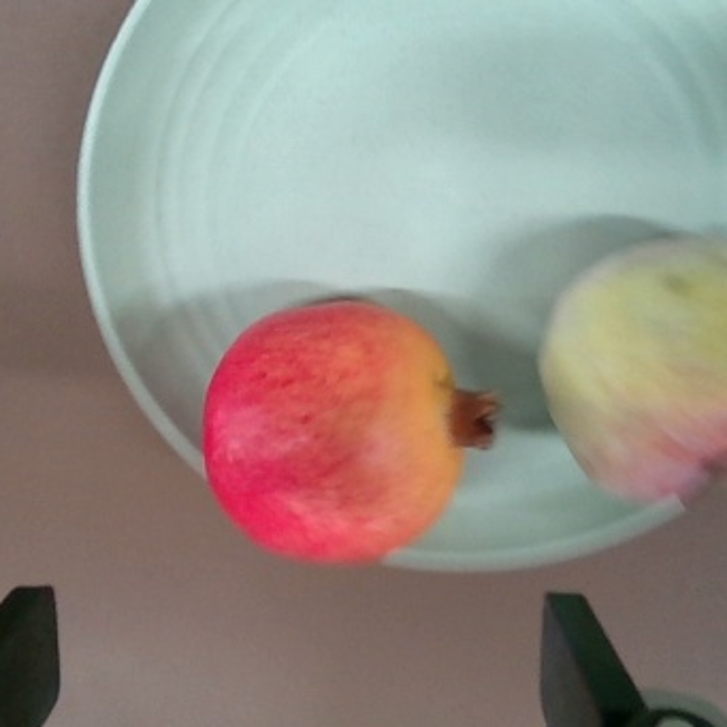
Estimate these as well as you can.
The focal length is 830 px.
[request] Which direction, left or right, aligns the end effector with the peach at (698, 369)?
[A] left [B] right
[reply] [B]
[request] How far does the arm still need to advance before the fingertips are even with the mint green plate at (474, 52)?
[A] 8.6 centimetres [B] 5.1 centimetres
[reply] [A]
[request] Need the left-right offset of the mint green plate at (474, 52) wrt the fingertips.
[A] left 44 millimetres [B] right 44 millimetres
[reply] [B]
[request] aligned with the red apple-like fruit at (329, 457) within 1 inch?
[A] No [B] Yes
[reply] [B]
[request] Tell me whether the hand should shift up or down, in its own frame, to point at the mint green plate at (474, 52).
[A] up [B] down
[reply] [A]
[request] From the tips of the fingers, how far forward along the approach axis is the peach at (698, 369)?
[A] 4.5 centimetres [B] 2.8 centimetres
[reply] [A]
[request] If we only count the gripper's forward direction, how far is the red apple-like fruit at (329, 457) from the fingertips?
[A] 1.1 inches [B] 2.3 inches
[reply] [B]
